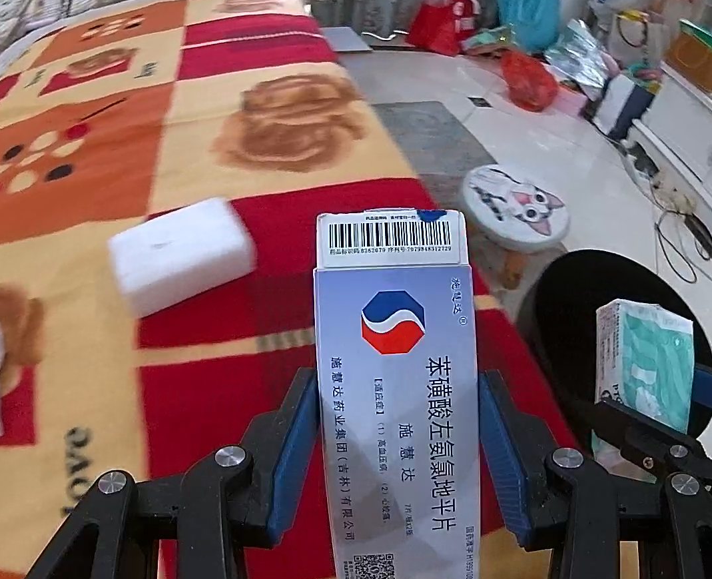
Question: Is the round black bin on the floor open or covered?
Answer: Open at the top

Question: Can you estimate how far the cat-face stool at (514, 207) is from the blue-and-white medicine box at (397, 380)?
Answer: ~82.8 cm.

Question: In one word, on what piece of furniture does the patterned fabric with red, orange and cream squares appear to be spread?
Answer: Bed

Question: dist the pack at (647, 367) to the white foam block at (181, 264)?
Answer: ~24.9 cm.

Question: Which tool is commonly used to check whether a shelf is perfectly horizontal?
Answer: A spirit level

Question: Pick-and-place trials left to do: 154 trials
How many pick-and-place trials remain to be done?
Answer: 154 trials

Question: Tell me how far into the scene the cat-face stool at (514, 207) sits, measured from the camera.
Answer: ~84.0 cm.

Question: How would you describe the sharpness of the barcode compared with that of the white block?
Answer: The barcode appears fairly sharp, whereas the white block looks slightly blurred.

